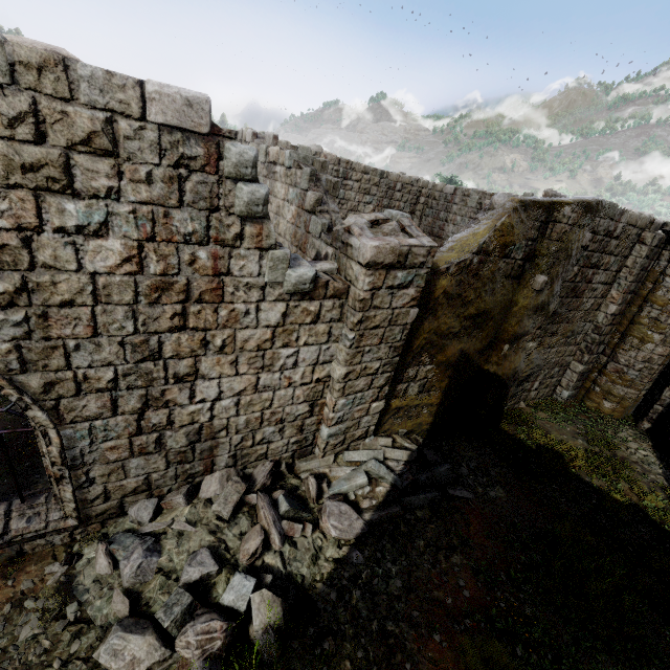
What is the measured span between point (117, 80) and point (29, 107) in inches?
31.2

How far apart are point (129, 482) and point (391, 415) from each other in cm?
517

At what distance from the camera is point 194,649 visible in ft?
12.9

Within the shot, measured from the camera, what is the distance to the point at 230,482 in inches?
227

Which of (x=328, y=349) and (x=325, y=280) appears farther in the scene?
(x=328, y=349)

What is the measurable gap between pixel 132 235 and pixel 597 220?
9.84 metres

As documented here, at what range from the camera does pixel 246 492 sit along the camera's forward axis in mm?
5977

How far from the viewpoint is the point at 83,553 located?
5.13m

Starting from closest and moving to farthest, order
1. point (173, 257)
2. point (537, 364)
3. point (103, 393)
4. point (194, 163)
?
1. point (194, 163)
2. point (173, 257)
3. point (103, 393)
4. point (537, 364)

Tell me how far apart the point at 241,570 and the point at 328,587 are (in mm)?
1386

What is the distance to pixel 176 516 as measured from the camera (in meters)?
5.41

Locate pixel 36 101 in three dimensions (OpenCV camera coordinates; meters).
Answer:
(-2.68, -2.10, 3.00)

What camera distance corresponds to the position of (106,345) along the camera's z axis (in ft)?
13.8

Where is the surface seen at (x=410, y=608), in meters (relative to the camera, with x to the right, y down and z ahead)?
(1.15, 4.16, 5.09)

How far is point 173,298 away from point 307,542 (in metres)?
4.46

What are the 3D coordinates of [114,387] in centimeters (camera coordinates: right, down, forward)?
(-296, 71, 450)

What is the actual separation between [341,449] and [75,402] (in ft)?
15.7

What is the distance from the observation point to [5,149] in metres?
3.05

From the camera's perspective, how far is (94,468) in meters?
4.91

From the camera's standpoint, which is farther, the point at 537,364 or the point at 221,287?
the point at 537,364

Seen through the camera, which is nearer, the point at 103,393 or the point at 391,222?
the point at 103,393

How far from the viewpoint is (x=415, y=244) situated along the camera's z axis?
206 inches

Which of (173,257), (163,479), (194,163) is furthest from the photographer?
(163,479)
